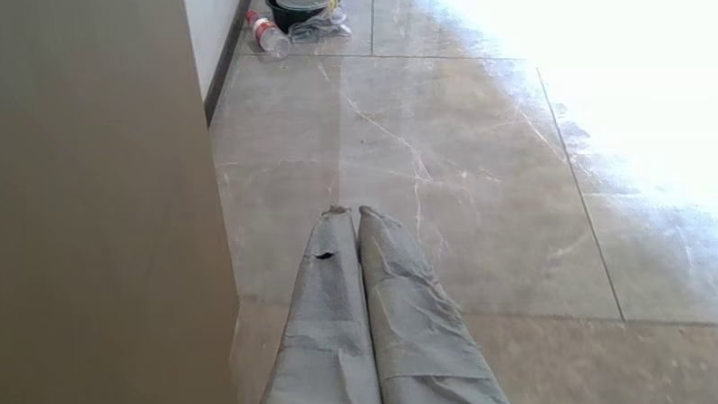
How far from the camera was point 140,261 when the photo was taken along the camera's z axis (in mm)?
362

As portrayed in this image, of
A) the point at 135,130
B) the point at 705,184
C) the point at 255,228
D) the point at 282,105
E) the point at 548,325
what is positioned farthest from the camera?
the point at 282,105

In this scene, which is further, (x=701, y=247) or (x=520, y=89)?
(x=520, y=89)

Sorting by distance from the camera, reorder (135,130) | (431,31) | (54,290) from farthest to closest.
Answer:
(431,31) > (135,130) > (54,290)

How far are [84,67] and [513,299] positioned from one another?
32.24 inches

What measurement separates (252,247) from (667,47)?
1.233 meters

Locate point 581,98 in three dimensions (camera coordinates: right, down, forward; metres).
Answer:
(0.503, -0.233, 1.440)

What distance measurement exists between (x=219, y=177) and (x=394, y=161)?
356mm

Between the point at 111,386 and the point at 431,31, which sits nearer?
the point at 111,386

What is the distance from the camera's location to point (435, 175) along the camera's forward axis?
1.211 meters

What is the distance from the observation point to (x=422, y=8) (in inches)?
70.06

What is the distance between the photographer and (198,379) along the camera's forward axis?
50.7 centimetres

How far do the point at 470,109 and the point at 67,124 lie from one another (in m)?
1.205

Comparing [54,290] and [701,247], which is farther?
[701,247]

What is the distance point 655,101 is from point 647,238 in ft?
1.547

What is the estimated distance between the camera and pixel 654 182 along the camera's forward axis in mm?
1216

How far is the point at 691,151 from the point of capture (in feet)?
4.254

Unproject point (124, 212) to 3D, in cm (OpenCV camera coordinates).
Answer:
(-13.8, 0.6, 33.8)

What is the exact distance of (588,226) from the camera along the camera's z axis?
3.655 feet

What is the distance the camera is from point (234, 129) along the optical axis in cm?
130.7

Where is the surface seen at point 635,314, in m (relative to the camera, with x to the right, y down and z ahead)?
(0.430, 0.180, 0.963)

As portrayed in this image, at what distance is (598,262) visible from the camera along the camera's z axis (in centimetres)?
104.7

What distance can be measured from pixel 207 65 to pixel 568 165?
79.8 cm
